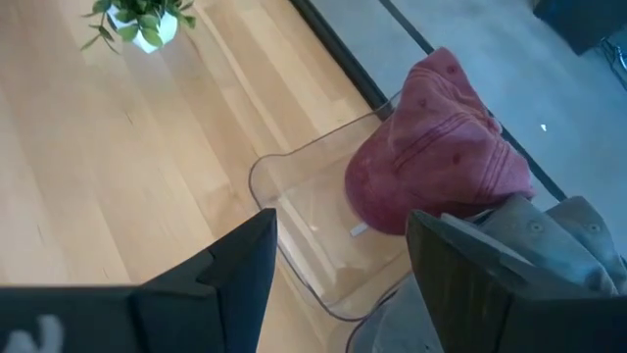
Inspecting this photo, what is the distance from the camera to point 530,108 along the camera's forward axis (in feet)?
6.284

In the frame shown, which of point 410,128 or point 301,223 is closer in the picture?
point 410,128

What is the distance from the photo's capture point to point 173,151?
0.402m

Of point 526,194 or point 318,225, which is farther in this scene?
point 318,225

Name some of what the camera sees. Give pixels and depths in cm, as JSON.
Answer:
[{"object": "bin", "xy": [305, 235], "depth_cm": 39.1}]

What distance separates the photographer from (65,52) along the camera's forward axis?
0.430 metres

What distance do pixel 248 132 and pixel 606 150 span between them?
92.29 inches

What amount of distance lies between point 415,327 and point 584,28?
9.620ft

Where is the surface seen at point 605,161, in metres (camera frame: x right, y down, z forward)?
(1.715, -0.088, 1.843)

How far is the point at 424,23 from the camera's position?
2085 millimetres

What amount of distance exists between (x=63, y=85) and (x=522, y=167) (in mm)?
528

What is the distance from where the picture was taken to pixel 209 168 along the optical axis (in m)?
0.403

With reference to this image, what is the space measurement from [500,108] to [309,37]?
174.5 cm

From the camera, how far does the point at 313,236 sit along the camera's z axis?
393 mm

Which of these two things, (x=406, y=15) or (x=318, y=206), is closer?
(x=318, y=206)

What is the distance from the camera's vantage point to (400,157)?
34.9cm

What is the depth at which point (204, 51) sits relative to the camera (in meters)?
0.477

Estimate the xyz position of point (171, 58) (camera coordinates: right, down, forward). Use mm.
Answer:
(-203, -171, 461)
